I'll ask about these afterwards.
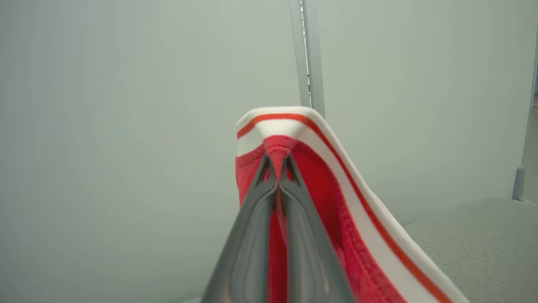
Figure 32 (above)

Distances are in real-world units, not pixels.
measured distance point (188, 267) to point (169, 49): 61.8 cm
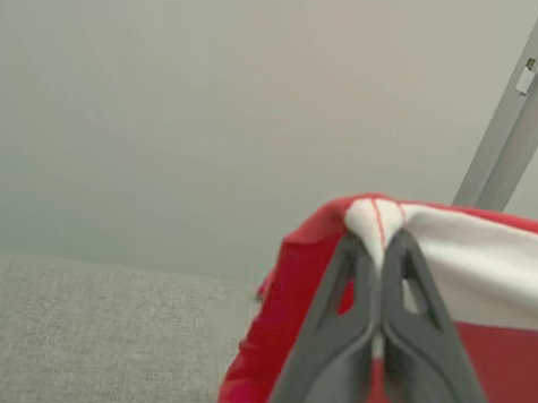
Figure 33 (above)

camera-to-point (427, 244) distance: 10.3 cm
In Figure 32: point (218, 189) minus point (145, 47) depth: 11.0 cm
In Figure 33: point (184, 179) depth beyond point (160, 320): 30.3 cm
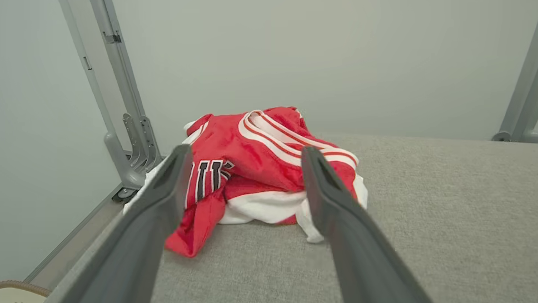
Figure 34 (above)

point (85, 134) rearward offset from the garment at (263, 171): 39.2 cm
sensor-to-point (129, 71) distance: 76.8 cm
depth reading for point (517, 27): 55.6 cm
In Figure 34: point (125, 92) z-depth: 80.1 cm
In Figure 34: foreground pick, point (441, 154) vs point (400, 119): point (441, 154)
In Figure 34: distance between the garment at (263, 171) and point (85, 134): 62.3 cm
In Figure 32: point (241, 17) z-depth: 51.9 cm
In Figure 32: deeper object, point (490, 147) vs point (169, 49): point (490, 147)
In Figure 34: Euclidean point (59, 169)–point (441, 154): 76.5 cm
